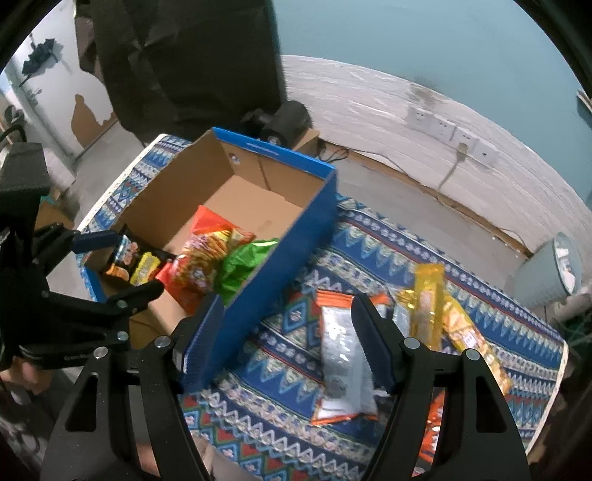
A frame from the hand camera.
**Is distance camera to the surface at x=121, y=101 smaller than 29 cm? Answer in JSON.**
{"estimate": false}

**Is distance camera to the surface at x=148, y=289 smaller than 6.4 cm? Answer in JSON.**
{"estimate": false}

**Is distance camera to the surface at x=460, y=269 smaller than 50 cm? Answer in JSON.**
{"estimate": true}

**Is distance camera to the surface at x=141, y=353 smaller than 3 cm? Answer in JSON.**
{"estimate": false}

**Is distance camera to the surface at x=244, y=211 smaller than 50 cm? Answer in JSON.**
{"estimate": true}

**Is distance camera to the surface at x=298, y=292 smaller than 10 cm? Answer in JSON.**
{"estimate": false}

